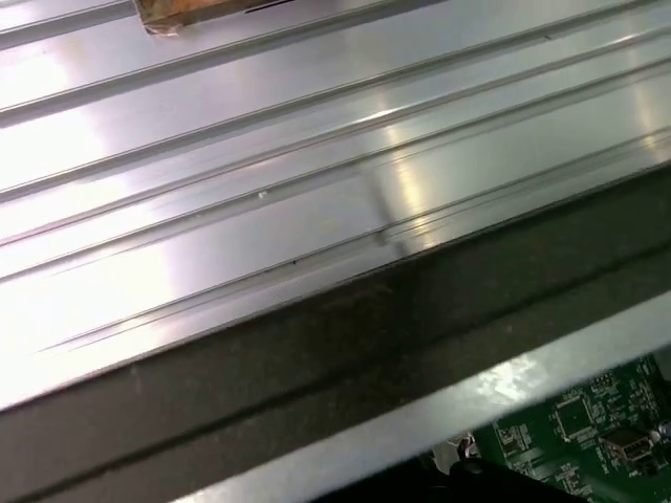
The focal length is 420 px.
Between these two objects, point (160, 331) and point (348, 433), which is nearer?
point (348, 433)

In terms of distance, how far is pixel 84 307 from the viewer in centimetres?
20.2

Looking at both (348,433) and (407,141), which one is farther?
(407,141)

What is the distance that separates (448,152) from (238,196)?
0.114 metres

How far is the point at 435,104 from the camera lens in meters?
0.227

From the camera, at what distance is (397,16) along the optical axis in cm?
22.6

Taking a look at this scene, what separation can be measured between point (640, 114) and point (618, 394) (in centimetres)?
15.8

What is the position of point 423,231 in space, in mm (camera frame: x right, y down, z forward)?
(47, -14, 219)

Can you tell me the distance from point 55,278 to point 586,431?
0.268 meters

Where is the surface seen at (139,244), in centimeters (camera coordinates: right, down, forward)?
(-9.7, -0.6, 20.7)

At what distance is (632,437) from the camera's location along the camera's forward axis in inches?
7.40

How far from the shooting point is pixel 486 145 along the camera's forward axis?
0.744 ft

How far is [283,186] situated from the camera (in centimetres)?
21.5

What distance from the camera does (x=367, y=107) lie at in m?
0.223

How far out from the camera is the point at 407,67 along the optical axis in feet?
0.742

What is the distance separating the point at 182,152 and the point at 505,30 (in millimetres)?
191

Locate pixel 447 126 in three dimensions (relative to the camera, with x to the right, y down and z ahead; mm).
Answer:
(62, -72, 226)

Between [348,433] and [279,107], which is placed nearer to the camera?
[348,433]

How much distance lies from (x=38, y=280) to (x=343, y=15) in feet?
0.682

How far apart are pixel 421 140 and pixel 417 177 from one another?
0.021 metres

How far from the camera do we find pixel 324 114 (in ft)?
0.724
